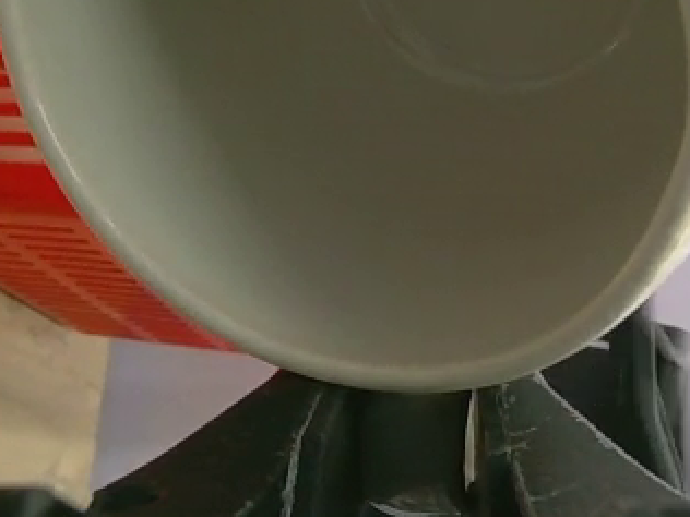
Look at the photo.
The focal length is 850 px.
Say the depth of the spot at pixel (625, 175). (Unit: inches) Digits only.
4.3
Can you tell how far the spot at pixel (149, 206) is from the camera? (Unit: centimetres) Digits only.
11.5
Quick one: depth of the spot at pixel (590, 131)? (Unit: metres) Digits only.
0.119
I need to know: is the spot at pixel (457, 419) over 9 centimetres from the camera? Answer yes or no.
yes
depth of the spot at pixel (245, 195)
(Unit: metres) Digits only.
0.124
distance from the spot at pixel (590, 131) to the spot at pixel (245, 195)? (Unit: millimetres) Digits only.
50
